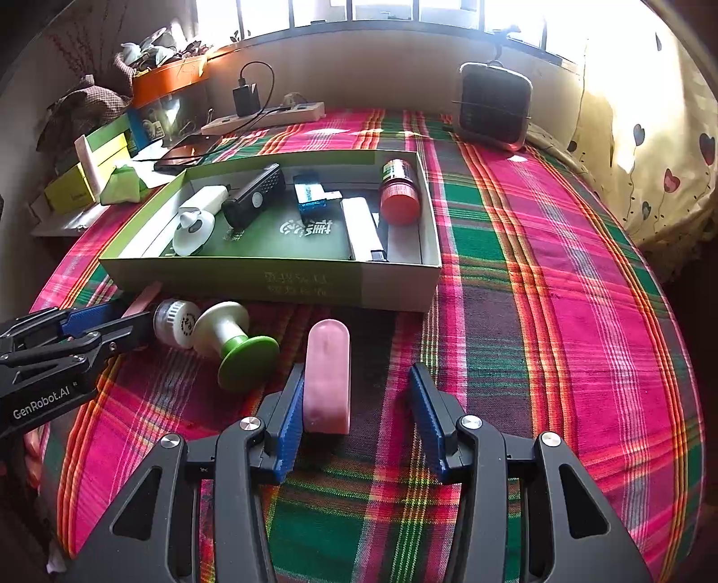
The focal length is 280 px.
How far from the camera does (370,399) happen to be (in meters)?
0.121

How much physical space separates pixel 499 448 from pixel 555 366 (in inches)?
3.68

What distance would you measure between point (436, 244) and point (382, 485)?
0.380 feet

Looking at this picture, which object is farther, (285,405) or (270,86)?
(270,86)

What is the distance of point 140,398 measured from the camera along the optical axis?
0.384 feet

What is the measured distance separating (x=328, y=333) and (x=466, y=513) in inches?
3.42

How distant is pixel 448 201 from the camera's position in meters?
0.226

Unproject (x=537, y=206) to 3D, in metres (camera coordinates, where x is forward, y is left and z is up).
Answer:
(0.229, -0.187, 0.098)

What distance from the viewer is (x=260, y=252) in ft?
0.606

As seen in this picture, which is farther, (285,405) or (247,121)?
(247,121)

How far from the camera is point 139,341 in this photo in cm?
12.2

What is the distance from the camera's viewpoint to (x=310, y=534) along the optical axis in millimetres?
82

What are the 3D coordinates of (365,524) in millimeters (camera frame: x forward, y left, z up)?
(85, -3, -90)

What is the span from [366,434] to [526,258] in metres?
0.167

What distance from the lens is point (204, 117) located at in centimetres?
54.3

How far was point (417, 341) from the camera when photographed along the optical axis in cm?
14.0

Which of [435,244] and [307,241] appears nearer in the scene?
[435,244]
